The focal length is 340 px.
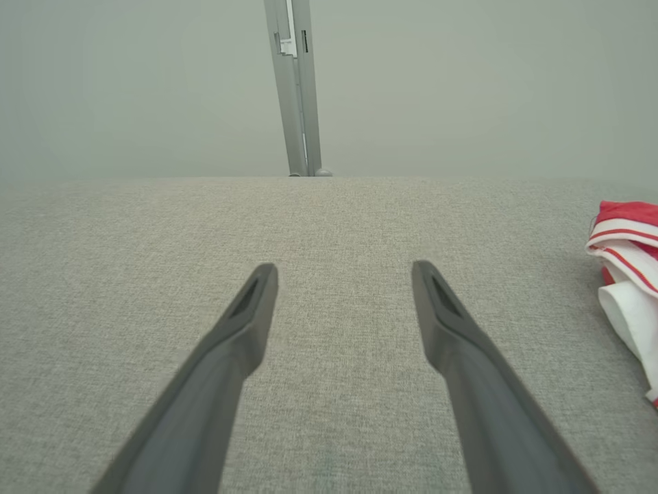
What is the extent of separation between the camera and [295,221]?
0.321 m

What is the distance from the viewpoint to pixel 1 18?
613mm

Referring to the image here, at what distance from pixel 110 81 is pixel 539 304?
2.685 feet

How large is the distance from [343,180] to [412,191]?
86mm

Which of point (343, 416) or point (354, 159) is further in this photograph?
point (354, 159)

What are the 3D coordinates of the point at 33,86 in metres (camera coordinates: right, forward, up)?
(-0.618, 0.681, 0.336)

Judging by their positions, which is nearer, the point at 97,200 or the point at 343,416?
the point at 343,416

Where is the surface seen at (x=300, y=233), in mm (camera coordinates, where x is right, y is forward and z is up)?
(-26, 304, 12)

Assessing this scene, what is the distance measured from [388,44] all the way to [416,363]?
59.2cm

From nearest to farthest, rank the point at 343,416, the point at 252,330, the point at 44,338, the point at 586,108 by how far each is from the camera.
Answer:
the point at 252,330 → the point at 343,416 → the point at 44,338 → the point at 586,108

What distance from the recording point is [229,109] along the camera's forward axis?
0.679m

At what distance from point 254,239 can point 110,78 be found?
0.615 m

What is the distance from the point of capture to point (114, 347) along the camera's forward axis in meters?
0.212

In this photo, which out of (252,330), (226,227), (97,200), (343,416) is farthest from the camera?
(97,200)

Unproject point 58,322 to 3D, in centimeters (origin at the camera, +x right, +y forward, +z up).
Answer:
(-19.0, 23.3, -5.3)

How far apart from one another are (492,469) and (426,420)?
12.1 cm

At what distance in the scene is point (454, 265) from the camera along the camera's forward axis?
0.843 ft

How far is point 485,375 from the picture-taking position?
0.069 m

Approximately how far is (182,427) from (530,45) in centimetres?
73.5

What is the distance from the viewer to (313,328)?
0.215 meters

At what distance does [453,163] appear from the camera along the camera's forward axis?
0.696 m

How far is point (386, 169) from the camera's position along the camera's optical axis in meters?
0.724
